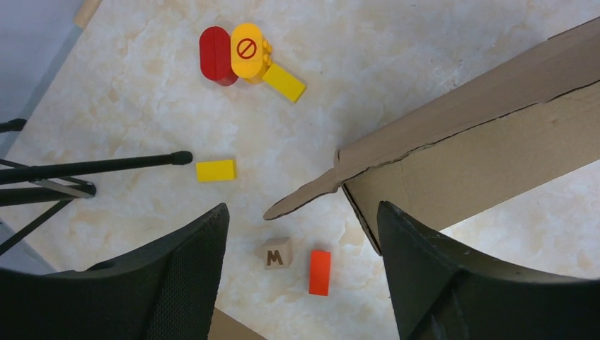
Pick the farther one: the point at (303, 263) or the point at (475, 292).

point at (303, 263)

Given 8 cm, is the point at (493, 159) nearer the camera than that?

No

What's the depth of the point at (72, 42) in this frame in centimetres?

43.4

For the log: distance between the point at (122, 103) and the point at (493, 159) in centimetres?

44.2

